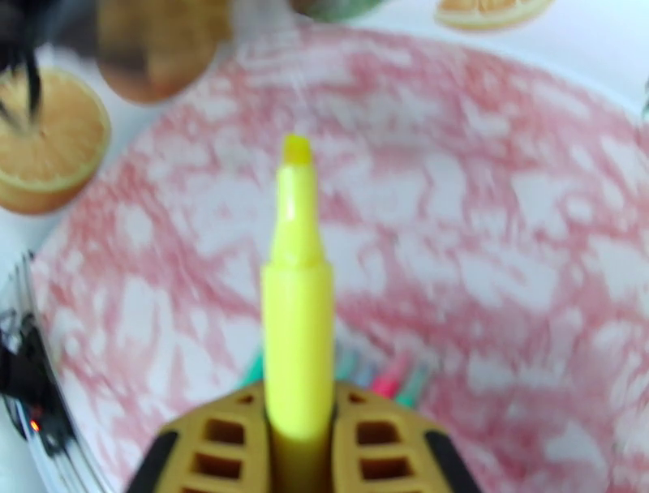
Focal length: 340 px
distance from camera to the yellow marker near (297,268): 6.7 centimeters
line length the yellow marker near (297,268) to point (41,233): 66.3 centimeters
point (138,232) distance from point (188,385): 20.9 centimeters
